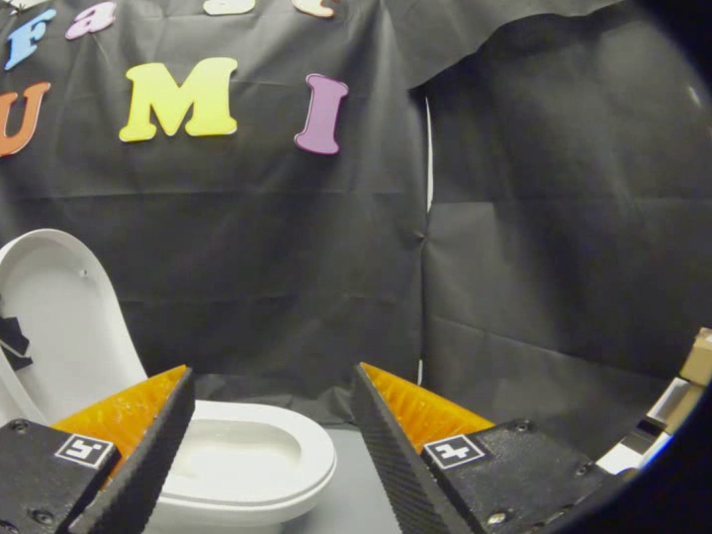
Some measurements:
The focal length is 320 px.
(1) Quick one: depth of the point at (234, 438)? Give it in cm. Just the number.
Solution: 49.0
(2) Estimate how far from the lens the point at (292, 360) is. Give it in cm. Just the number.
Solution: 114.0
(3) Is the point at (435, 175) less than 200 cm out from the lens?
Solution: Yes
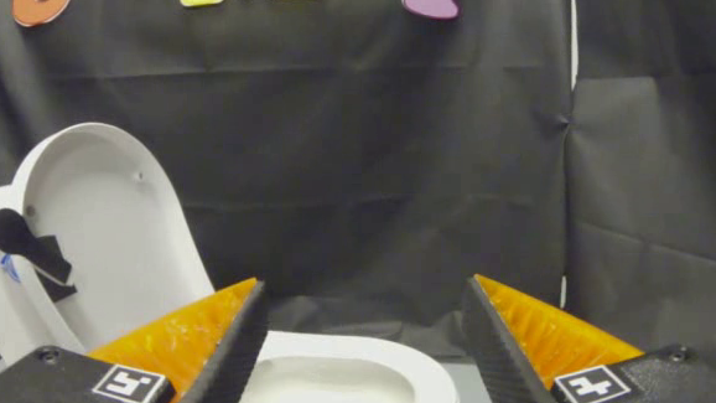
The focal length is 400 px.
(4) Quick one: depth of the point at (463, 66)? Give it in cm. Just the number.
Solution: 94.2
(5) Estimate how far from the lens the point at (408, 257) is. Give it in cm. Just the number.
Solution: 117.1
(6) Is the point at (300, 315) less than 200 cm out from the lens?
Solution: Yes
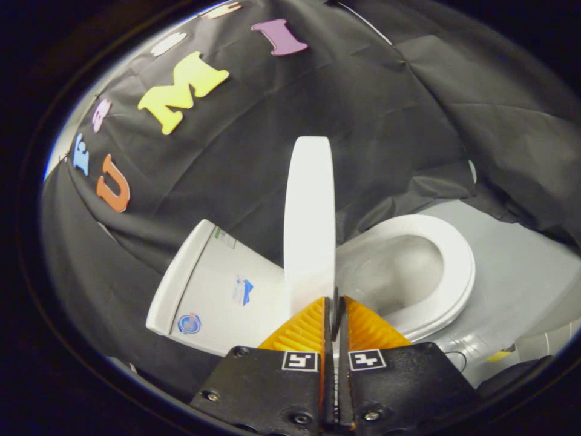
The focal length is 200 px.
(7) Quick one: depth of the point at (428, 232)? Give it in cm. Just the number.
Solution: 33.2
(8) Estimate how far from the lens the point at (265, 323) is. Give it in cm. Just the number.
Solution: 39.6
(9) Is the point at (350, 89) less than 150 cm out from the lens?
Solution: Yes
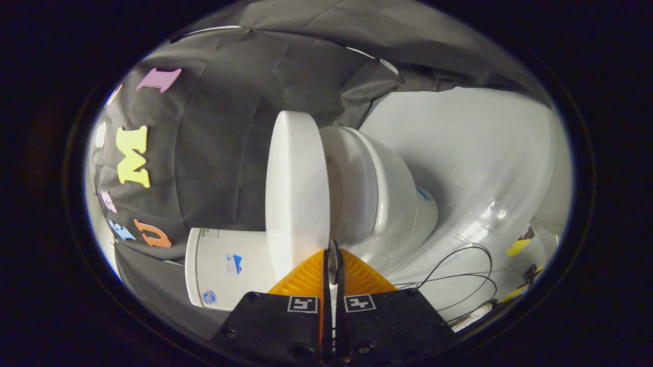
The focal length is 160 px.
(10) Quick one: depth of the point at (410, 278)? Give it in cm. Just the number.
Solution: 45.2
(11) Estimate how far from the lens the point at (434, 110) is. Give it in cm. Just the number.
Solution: 51.7
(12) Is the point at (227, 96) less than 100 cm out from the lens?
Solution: Yes
